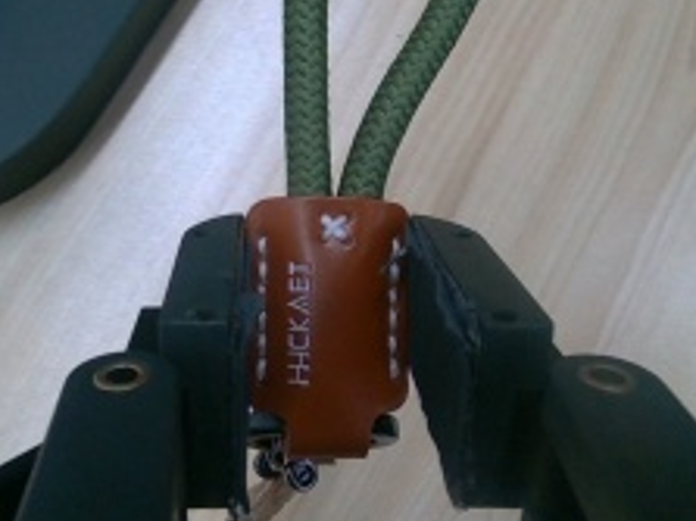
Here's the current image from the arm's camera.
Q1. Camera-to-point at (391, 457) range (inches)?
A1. Roughly 9.2 inches.

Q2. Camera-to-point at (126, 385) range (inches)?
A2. Roughly 2.8 inches.

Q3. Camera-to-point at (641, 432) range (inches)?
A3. Roughly 2.7 inches.

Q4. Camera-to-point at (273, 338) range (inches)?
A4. Roughly 3.7 inches.

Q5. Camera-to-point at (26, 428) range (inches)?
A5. Roughly 8.7 inches.

